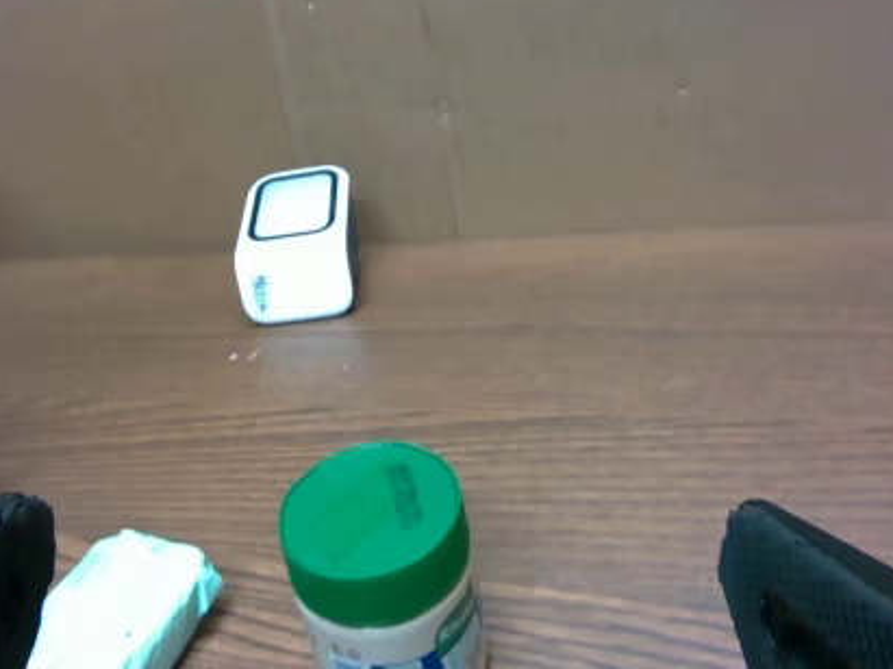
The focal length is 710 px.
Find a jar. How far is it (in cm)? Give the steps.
Pixel: (374, 518)
Endpoints: (290, 577), (470, 548)
Apparent size = √((470 - 290)² + (577 - 548)²) = 182 px
True size ≈ 6.1 cm
Distance from the camera = focal length × true size / apparent size = 710 × 6.1 / 182 = 23.8 cm
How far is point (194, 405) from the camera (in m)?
0.477
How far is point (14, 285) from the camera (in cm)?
75.0
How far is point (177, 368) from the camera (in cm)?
52.5
